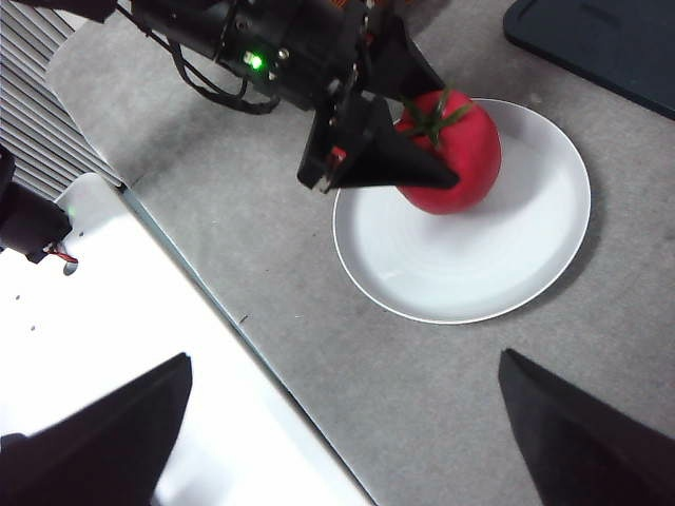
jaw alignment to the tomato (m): 0.077 to the right; 0.025 up
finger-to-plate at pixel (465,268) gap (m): 0.240
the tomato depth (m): 0.303
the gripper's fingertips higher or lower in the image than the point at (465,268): lower
